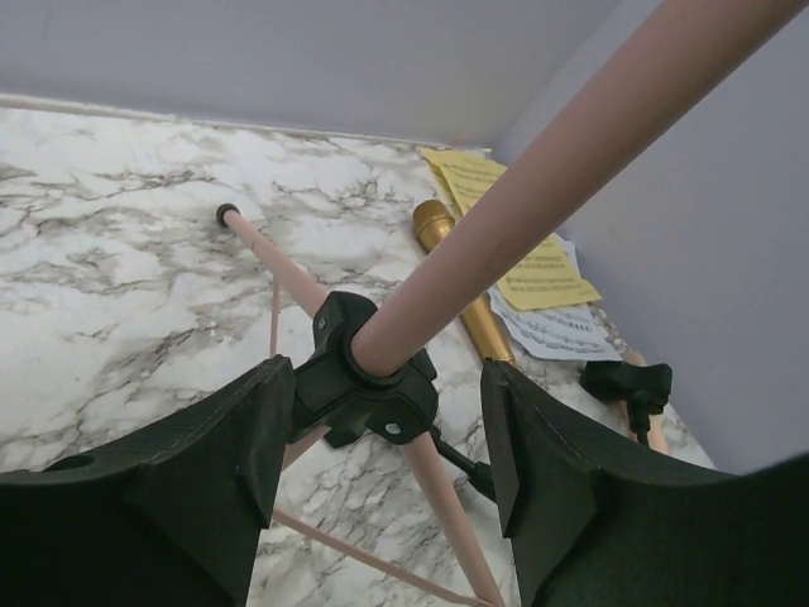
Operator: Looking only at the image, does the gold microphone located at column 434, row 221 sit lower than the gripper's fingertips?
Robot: No.
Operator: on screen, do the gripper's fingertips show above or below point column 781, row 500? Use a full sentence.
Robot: The gripper's fingertips appear above point column 781, row 500 in the frame.
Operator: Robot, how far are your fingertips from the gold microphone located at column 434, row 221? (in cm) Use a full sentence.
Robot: Distance from the claw tips to the gold microphone located at column 434, row 221 is estimated at 44.5cm.
